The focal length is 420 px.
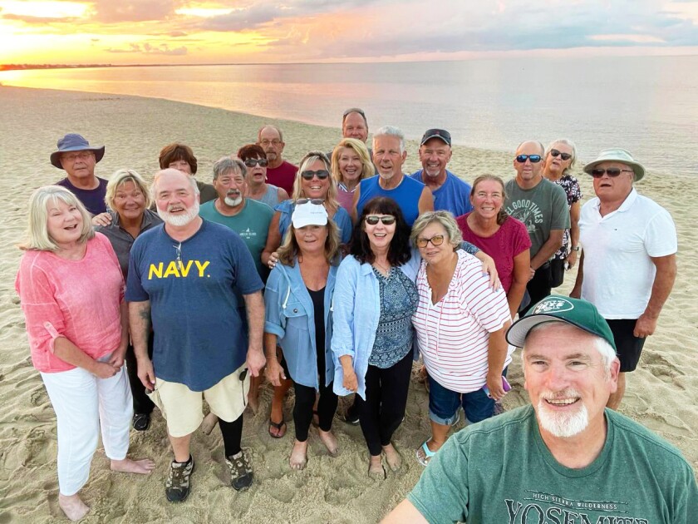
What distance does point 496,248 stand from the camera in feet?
11.5

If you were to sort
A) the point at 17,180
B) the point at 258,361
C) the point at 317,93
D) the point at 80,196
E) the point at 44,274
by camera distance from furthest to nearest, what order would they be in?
the point at 317,93 > the point at 17,180 > the point at 80,196 > the point at 258,361 > the point at 44,274

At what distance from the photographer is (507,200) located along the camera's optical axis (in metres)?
4.46

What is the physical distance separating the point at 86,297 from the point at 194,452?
72.7 inches

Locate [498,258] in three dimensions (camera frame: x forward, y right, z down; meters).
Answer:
(3.52, 1.26, -0.03)

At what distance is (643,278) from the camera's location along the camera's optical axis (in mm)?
3330

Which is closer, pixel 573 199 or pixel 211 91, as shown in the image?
pixel 573 199

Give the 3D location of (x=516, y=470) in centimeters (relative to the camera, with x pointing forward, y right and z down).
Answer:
(182, 73, 91)

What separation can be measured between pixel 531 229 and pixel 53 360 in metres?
4.35

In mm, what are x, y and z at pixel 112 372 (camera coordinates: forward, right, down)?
(3109, -1765, 822)

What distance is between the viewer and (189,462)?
3551 millimetres

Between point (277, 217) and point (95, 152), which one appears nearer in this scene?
point (277, 217)

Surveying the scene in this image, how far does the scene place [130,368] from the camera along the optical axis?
12.9 ft

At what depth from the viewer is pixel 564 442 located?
5.98 feet

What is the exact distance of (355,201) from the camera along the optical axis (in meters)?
4.12

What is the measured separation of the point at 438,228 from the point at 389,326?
83 centimetres

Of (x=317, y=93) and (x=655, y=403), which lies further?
(x=317, y=93)

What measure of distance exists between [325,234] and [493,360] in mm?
1636

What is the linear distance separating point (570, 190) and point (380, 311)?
3.28 m

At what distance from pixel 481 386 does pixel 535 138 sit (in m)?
26.6

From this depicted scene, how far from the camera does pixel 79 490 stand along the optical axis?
3.40 meters

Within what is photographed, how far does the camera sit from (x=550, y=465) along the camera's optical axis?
1.79 m

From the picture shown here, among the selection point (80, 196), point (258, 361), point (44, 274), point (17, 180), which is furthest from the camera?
point (17, 180)
